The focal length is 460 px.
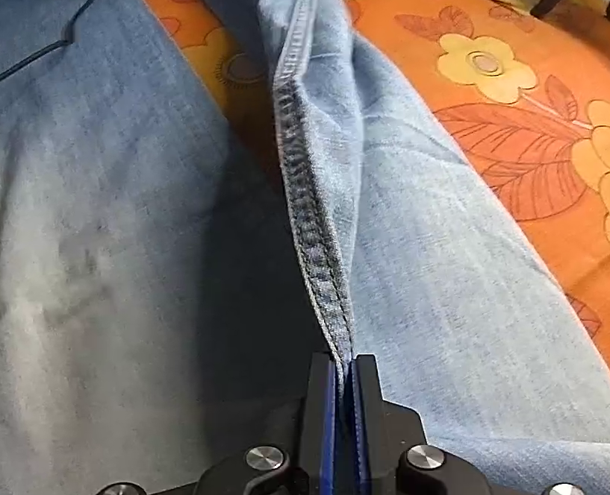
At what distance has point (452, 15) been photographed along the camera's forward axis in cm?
31.1

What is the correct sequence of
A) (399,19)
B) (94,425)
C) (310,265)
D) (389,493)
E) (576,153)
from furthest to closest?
(399,19) > (576,153) > (94,425) > (310,265) > (389,493)

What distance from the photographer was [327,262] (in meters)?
0.133

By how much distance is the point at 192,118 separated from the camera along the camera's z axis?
24.1 centimetres

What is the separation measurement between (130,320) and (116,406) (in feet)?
0.116

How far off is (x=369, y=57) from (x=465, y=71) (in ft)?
0.246

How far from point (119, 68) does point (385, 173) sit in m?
0.188

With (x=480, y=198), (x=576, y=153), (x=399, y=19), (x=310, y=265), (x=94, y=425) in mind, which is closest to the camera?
(x=310, y=265)

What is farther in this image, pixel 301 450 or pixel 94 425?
pixel 94 425

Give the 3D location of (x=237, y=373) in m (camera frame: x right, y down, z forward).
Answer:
(-0.026, 0.048, 0.171)

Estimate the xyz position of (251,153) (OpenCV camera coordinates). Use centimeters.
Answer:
(-2.7, -4.7, 23.0)

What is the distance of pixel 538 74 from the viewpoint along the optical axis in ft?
0.921

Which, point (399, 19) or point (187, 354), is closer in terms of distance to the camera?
point (187, 354)

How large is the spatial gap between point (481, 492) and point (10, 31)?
423 millimetres

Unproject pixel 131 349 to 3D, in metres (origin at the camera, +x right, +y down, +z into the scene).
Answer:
(-0.069, 0.040, 0.172)

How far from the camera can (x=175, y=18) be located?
30.4 cm

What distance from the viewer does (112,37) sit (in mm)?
286

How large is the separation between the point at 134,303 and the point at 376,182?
11.4 cm

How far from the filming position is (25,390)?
0.160 meters

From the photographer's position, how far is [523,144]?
0.810 feet

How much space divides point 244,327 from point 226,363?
0.053 feet

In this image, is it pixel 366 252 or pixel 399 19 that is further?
pixel 399 19

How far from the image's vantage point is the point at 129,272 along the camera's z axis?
7.43 inches
